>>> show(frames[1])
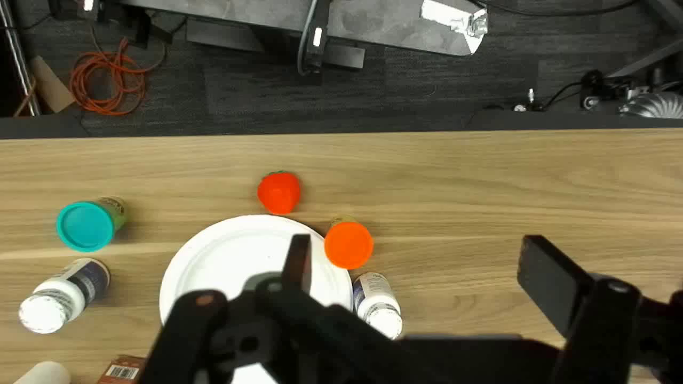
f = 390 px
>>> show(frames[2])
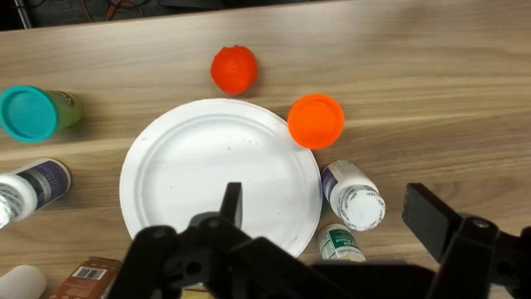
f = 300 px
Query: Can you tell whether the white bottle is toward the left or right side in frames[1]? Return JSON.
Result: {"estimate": "left"}
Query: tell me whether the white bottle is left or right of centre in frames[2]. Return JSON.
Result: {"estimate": "right"}
